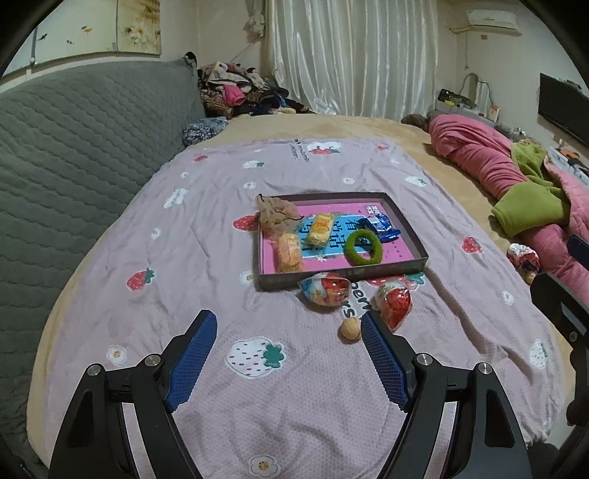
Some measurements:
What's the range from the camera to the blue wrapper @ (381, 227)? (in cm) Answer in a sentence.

The range from the camera to the blue wrapper @ (381, 227) is 43.0 cm.

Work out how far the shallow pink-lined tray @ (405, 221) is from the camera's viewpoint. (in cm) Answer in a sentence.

Measured from the camera, the shallow pink-lined tray @ (405, 221) is 44.3 cm away.

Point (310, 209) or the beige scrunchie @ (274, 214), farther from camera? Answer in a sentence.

Depth comparison of point (310, 209) and the beige scrunchie @ (274, 214): the farther is point (310, 209).

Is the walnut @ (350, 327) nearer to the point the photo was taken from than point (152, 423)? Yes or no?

No

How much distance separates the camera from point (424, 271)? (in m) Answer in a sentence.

The estimated depth of point (424, 271) from the camera is 0.379 m.

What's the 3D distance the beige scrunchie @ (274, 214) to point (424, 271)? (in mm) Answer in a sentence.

A straight line from the beige scrunchie @ (274, 214) to point (424, 271) would be 311 mm long.

